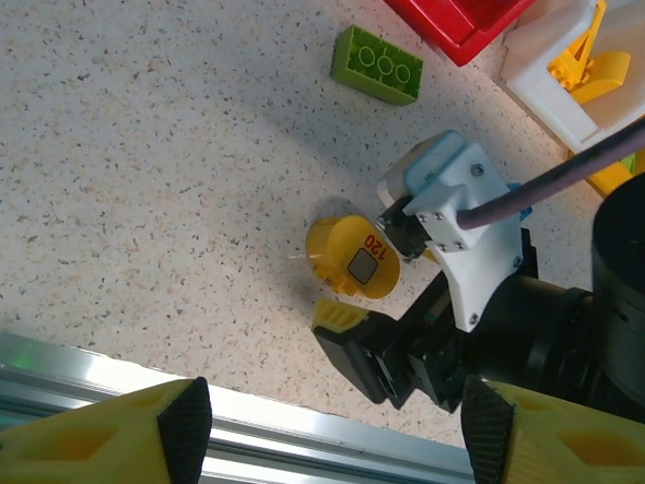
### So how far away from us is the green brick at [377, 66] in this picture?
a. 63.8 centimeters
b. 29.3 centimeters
b. 29.3 centimeters

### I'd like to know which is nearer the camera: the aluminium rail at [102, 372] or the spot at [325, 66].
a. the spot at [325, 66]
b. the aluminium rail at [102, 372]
b. the aluminium rail at [102, 372]

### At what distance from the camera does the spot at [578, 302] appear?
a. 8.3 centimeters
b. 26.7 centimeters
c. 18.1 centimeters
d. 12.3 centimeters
c. 18.1 centimeters

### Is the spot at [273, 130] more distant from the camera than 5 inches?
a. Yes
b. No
a. Yes

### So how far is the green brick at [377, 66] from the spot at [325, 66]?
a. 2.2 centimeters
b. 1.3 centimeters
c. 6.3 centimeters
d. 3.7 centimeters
d. 3.7 centimeters

